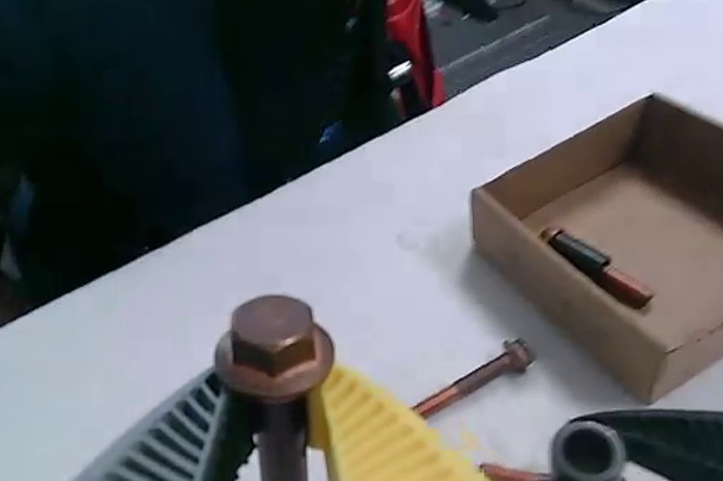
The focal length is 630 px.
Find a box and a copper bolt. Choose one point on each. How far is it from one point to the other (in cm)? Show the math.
Box: pixel (650, 185), depth ≈ 43.7 cm
Copper bolt: pixel (518, 357), depth ≈ 35.4 cm
Offset across the image ≈ 15.8 cm
Depth offset = 43.7 - 35.4 = 8.3 cm
Straight-line distance = √(offset across the image² + depth offset²) = √(15.8² + 8.3²) = 17.8 cm
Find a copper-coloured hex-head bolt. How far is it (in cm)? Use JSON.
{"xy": [274, 354], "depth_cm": 11.0}
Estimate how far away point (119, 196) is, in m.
0.590
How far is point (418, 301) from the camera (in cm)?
41.4
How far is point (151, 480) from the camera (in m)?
0.089
